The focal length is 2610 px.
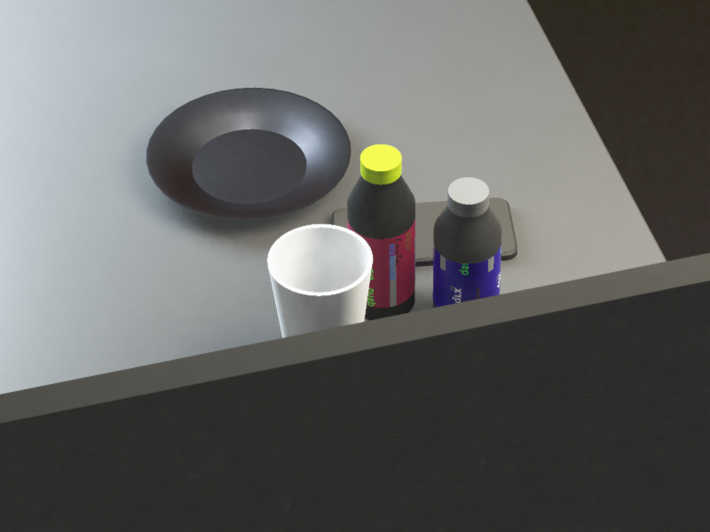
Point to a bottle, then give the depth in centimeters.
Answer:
(466, 246), 190.3 centimeters

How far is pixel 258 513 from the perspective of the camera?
1385 millimetres

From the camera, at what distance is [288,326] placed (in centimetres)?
188.8

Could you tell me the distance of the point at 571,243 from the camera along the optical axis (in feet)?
6.676

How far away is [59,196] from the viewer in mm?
2084

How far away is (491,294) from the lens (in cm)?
194.4

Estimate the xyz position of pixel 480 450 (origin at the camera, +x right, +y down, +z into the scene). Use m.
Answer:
(0.067, 0.099, 1.399)

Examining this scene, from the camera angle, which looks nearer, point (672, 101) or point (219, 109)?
point (219, 109)

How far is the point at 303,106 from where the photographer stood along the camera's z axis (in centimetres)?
213.7

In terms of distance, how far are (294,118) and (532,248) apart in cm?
24.0

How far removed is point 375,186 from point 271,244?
16.9 cm

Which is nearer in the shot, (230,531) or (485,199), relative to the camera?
(230,531)

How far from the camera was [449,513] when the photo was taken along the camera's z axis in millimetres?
1427

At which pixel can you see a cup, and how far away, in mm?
(319,278), 1927 mm

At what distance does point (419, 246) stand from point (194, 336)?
0.634 ft

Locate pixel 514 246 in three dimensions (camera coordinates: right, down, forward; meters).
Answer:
(0.124, -0.015, 2.021)

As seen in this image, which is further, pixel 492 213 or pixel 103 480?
pixel 492 213

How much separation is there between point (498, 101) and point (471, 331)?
0.848m

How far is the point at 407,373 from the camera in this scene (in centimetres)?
134.4
